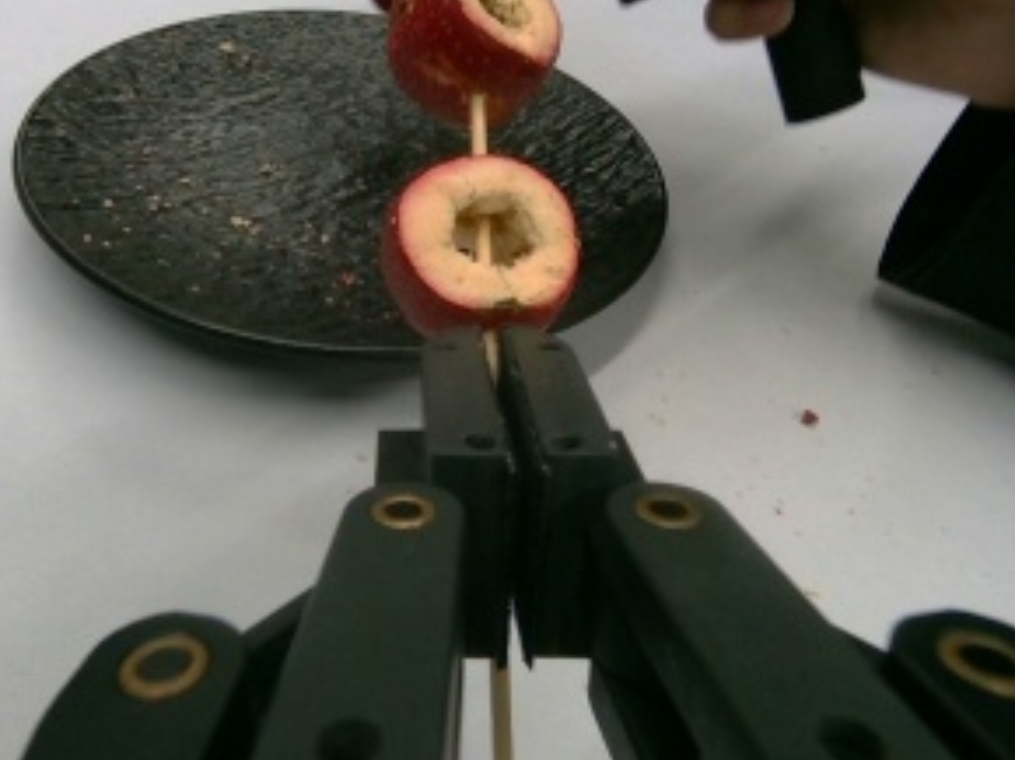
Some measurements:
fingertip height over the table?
68 mm
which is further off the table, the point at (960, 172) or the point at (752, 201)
the point at (960, 172)
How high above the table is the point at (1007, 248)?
40 mm
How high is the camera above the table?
151 mm
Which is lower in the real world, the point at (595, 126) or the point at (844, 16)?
the point at (595, 126)
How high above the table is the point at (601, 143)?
20 mm
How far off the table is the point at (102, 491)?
0 mm
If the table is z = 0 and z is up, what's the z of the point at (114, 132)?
17 mm
